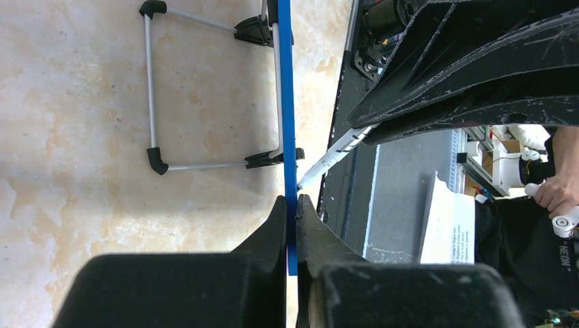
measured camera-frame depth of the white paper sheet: 70.5 cm.
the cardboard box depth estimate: 103.4 cm.
